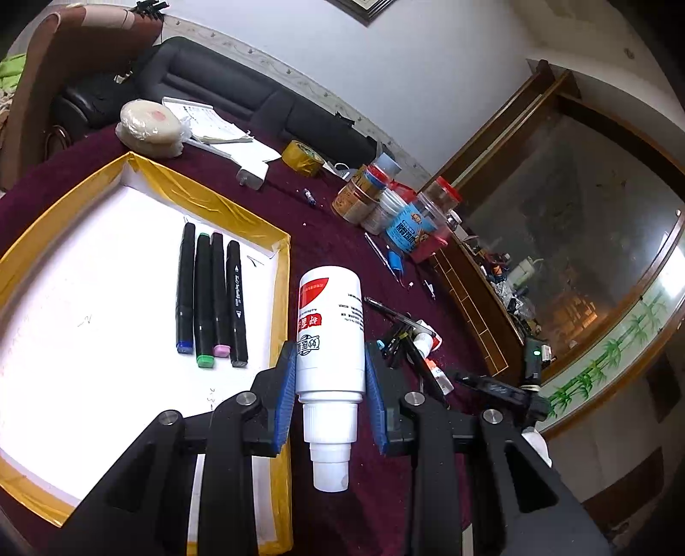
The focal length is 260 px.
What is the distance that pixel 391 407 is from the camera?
0.08m

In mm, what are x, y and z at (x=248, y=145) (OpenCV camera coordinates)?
(-187, -313, 528)

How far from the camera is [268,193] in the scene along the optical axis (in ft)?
1.47

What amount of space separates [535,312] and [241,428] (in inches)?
56.08

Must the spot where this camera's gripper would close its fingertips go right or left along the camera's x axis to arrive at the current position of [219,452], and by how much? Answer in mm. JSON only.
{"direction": "left", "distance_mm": 28}

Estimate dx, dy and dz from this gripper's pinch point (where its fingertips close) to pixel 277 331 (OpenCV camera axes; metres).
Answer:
(-0.045, 0.008, 0.093)

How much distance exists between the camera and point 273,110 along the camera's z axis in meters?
1.23

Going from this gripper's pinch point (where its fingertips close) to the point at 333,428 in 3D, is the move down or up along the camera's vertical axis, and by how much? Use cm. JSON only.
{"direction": "down", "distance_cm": 2.3}

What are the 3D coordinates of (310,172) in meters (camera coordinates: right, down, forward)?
(-0.048, -0.276, 0.626)

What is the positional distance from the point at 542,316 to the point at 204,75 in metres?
2.15

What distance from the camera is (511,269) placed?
1208mm

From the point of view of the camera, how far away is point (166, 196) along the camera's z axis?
9.93 inches

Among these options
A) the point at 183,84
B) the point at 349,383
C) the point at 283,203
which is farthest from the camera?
the point at 183,84

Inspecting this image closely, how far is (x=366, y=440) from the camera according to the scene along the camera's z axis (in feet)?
0.77

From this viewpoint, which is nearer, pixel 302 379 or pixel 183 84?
pixel 302 379

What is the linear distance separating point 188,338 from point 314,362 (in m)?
0.13

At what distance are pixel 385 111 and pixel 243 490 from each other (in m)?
1.97

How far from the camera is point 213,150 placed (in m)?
0.41

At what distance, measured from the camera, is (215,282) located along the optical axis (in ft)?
0.75

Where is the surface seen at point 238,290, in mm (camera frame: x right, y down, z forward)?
(-86, 8, 239)

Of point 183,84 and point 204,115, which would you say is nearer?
point 204,115

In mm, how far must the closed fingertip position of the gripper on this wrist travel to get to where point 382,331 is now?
280

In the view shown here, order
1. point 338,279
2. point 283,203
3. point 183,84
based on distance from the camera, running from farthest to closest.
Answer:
point 183,84 > point 283,203 > point 338,279

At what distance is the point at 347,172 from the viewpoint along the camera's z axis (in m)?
1.38

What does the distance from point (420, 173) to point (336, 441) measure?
7.012 ft

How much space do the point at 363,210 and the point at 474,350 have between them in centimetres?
41.2

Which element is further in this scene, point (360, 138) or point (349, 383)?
point (360, 138)
